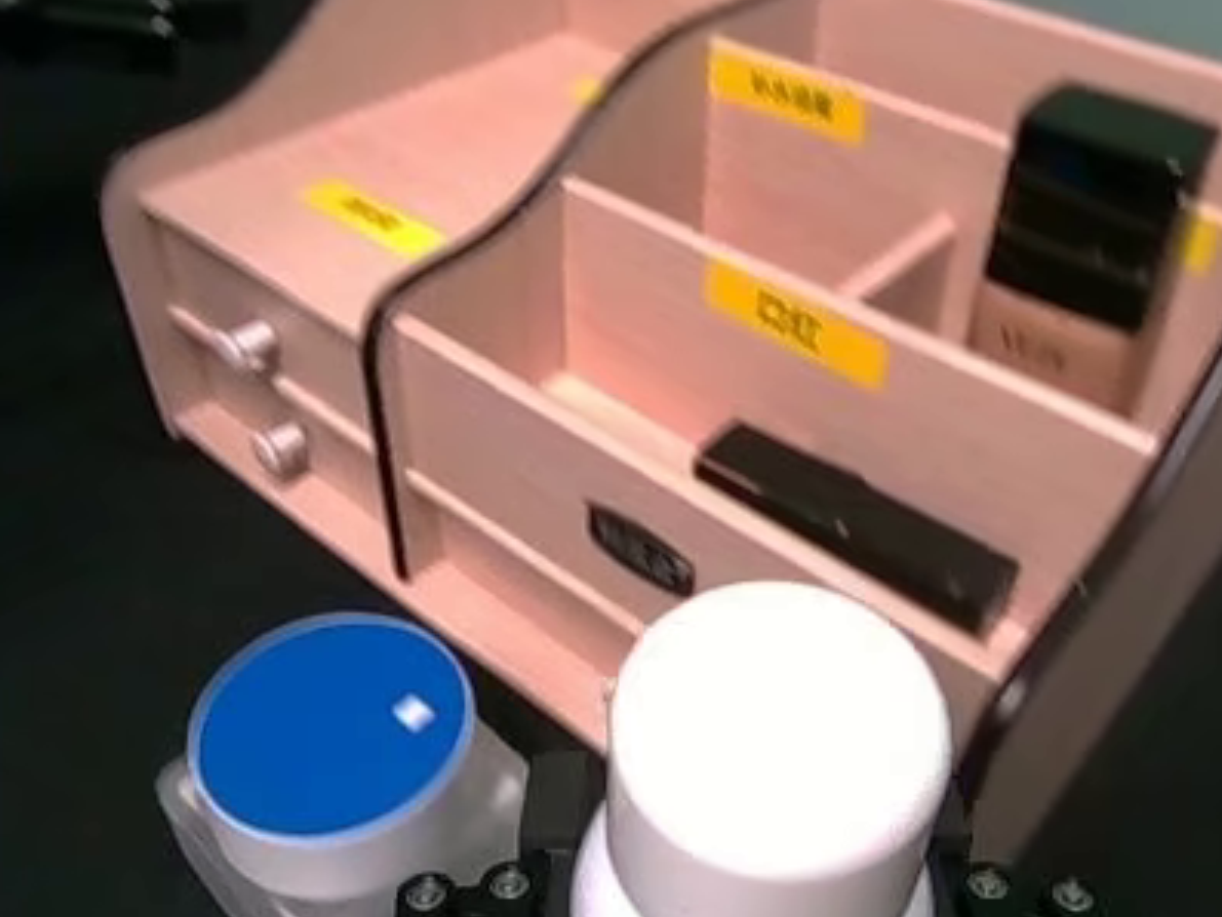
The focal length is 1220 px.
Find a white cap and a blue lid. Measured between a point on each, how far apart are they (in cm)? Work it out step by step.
White cap: pixel (777, 715), depth ≈ 12.1 cm
Blue lid: pixel (333, 721), depth ≈ 23.4 cm
Gap across the image ≈ 8.3 cm
Depth gap = 23.4 - 12.1 = 11.3 cm
Distance = √(gap across the image² + depth gap²) = √(8.3² + 11.3²) = 14.0 cm
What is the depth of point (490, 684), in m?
0.312
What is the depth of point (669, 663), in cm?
12.7
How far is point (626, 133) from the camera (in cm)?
31.9
